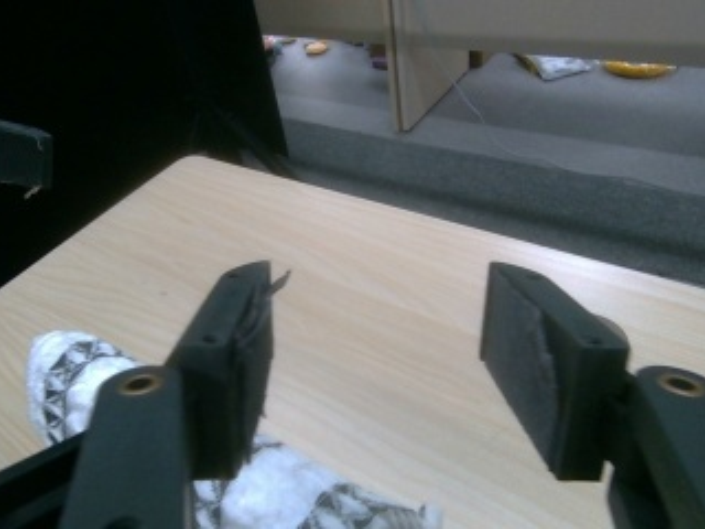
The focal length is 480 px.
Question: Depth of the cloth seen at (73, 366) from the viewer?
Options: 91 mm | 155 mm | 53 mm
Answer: 155 mm

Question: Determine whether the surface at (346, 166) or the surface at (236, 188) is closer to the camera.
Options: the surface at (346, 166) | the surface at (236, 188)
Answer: the surface at (236, 188)

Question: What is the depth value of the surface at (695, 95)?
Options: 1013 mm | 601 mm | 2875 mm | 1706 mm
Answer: 1706 mm

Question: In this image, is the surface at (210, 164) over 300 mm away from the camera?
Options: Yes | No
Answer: Yes

